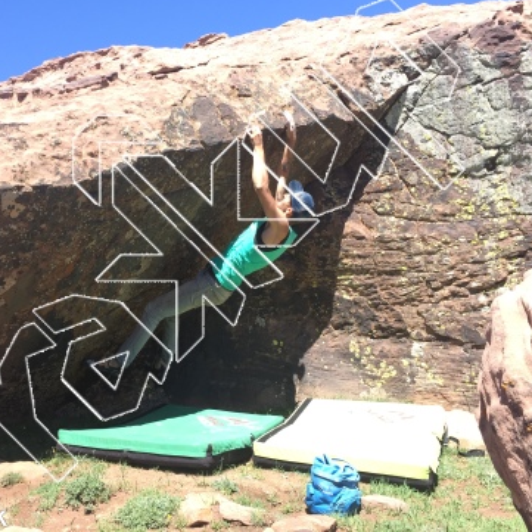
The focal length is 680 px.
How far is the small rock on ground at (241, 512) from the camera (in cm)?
405.1
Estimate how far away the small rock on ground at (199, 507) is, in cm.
410.9
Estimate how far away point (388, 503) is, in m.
4.30
